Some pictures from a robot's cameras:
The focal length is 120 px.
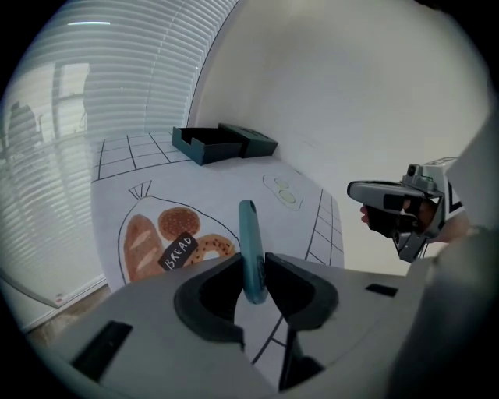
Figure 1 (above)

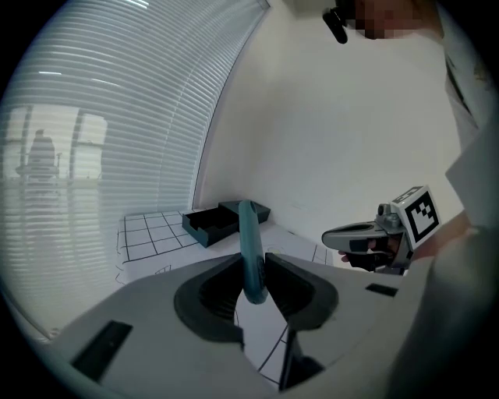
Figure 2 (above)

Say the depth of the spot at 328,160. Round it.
0.47 m
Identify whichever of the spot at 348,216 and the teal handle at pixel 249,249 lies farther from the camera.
The spot at 348,216
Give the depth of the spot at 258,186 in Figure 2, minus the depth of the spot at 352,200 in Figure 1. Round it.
0.26 m
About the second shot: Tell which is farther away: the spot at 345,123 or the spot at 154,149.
The spot at 345,123
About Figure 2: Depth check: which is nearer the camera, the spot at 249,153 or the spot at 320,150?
The spot at 320,150
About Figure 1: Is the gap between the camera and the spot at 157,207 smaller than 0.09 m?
No
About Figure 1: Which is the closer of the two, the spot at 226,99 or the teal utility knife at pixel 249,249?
The teal utility knife at pixel 249,249
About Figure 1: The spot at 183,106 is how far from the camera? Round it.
0.33 m
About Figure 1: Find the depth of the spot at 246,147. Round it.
0.34 m
